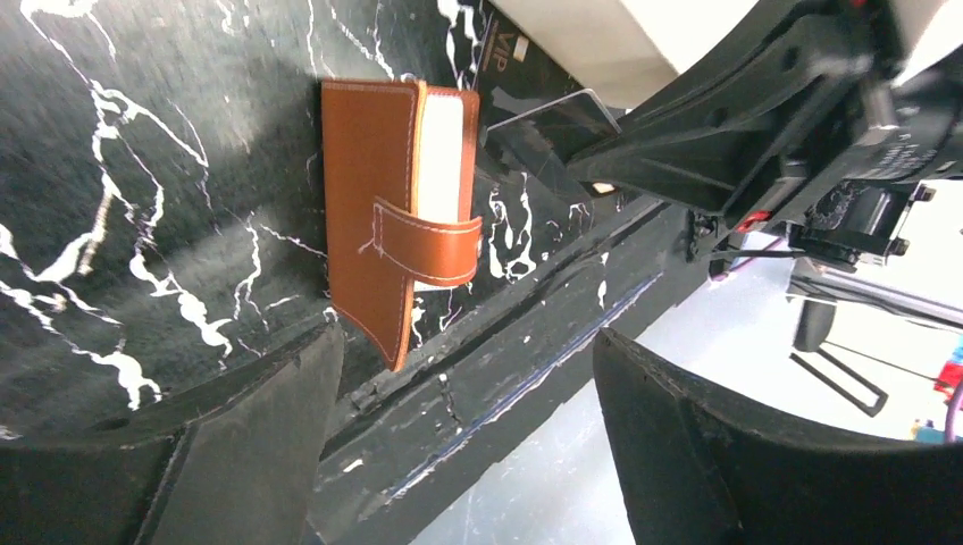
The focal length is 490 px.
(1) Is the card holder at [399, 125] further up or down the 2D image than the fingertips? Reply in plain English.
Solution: The card holder at [399, 125] is further up in the 2D image.
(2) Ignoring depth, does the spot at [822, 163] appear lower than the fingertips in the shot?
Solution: No.
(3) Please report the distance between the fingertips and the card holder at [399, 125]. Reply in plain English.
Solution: The straight-line distance between the gripper tips and the card holder is 7.7 centimetres.
